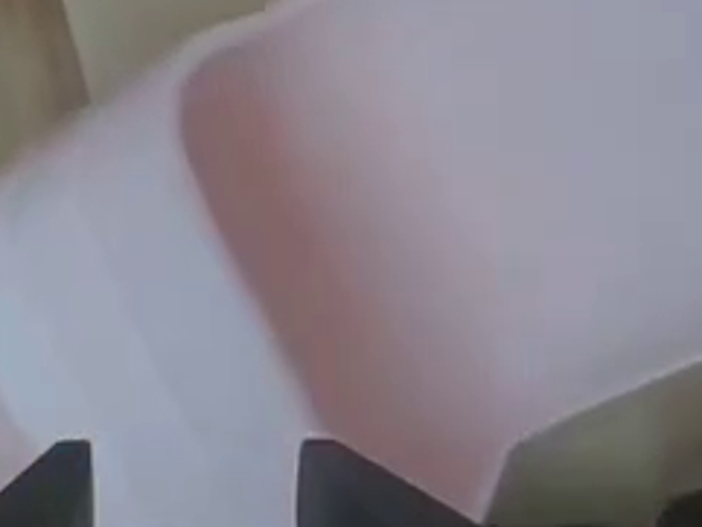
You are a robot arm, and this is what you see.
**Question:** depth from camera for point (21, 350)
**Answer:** approximately 0.166 m

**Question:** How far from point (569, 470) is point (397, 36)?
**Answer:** approximately 0.098 m

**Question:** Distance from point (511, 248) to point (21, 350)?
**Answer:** approximately 0.090 m

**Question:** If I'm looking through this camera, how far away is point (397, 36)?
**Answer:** approximately 0.173 m

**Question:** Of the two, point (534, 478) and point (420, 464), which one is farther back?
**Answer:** point (534, 478)

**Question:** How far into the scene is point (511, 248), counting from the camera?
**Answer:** approximately 0.180 m

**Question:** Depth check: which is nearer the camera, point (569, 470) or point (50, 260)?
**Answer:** point (50, 260)

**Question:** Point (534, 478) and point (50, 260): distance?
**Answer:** approximately 0.116 m

